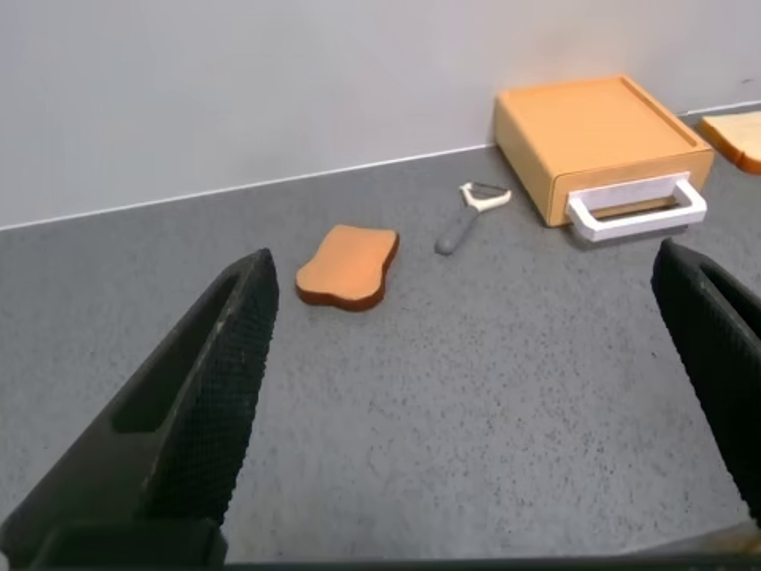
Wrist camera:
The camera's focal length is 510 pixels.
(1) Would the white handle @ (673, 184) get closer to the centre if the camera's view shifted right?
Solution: yes
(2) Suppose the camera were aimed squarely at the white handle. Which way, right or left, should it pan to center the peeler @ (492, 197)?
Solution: left
